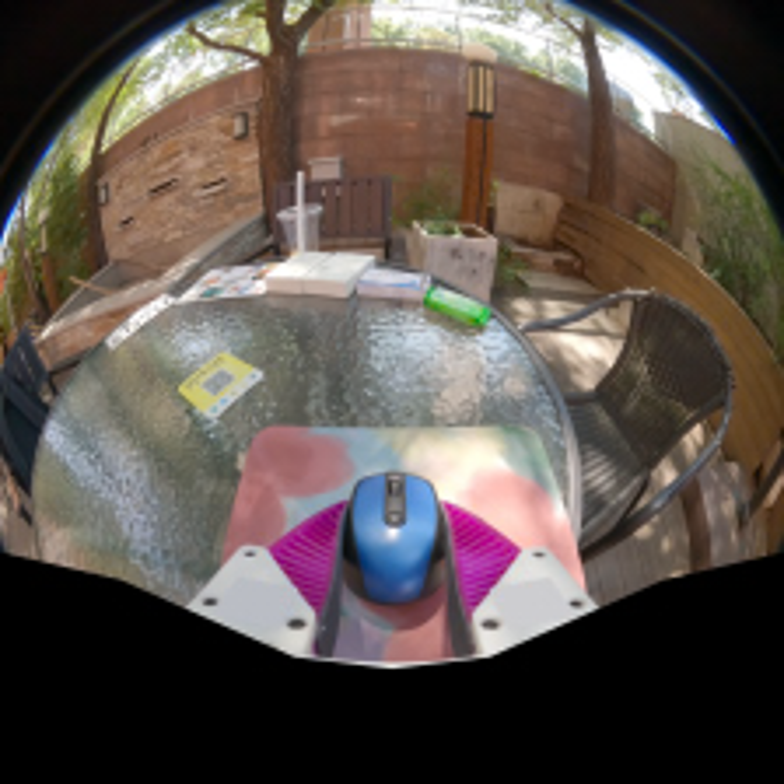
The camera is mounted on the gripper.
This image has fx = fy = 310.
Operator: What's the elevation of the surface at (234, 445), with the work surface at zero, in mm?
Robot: 0 mm
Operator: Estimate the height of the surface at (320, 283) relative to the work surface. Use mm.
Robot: 19 mm
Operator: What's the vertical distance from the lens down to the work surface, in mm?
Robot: 208 mm
